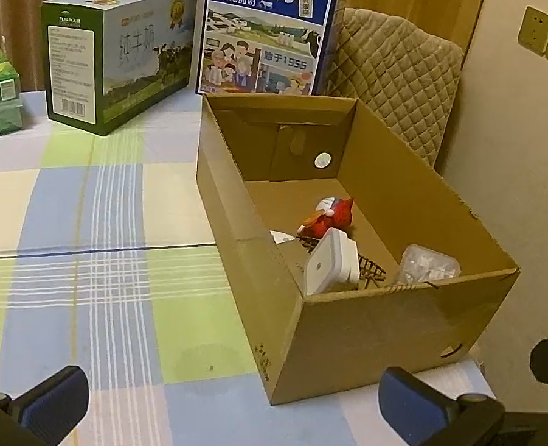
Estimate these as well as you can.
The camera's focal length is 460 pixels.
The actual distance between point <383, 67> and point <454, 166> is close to 35.1 cm.
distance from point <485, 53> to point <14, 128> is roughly 99.0 cm
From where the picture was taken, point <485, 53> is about 93.7 cm away.
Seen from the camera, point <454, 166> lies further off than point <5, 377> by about 76.5 cm.
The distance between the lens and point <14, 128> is 62.1 cm.
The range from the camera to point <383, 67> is 88.2 cm.
